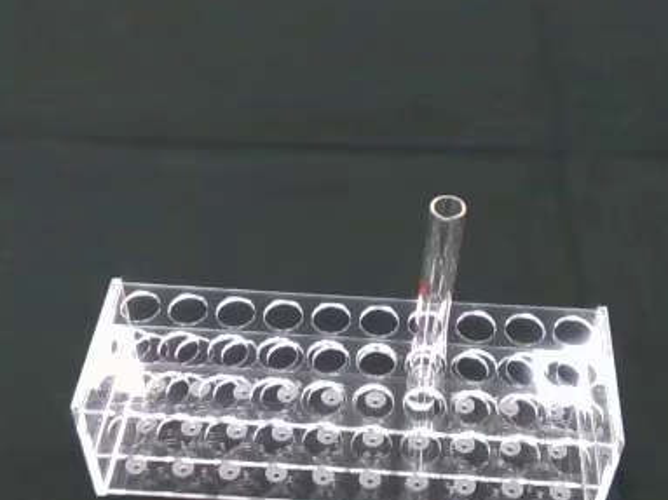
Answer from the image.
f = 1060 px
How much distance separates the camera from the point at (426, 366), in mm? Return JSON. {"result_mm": 510}
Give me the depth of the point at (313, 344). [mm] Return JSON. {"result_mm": 522}
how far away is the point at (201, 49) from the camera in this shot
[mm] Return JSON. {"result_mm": 795}
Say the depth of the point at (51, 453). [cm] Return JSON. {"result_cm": 55.3}
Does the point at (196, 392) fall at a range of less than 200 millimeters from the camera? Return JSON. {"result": false}
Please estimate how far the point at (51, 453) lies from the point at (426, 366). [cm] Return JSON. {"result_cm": 20.0}
